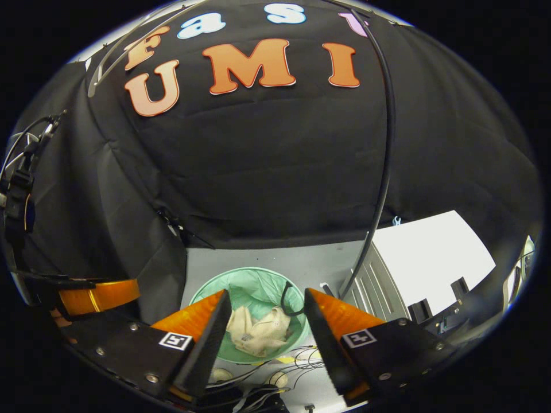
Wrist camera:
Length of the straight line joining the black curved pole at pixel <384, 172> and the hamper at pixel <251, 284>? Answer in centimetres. roughly 61.1 cm
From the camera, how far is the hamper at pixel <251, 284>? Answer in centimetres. roughly 64.1 cm
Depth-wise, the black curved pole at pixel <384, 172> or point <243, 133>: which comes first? the black curved pole at pixel <384, 172>
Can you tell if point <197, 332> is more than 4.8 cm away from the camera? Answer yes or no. yes
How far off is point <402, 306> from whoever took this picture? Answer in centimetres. roughly 30.6 cm
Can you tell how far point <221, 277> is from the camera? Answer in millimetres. roughly 597 mm
